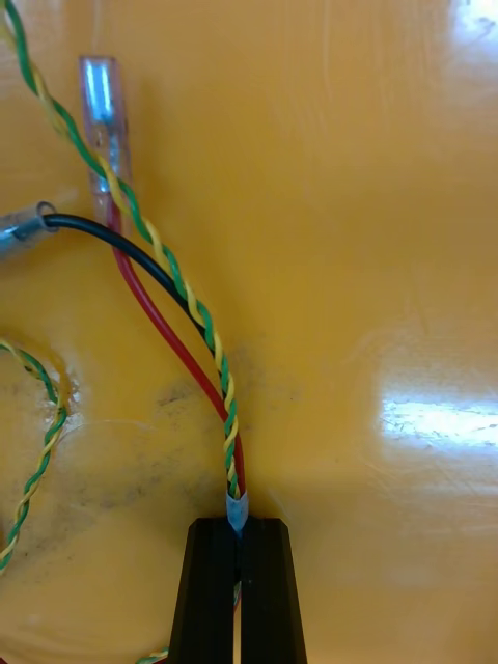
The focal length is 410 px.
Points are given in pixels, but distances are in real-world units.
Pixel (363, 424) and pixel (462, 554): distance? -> 5.5 cm
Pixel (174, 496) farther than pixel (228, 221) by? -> 2.7 cm
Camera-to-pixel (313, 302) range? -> 7.3 cm
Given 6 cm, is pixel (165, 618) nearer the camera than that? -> no
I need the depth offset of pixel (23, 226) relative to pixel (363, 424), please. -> -2.5 cm
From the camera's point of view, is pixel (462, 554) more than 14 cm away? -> no
